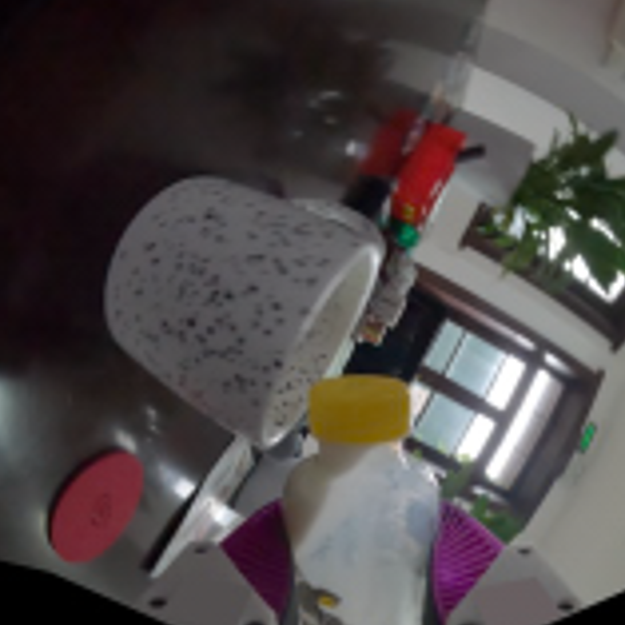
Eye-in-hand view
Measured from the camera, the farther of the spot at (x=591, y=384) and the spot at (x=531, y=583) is the spot at (x=591, y=384).
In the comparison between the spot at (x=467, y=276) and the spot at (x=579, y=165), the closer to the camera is the spot at (x=579, y=165).
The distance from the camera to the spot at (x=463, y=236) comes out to 9 feet.
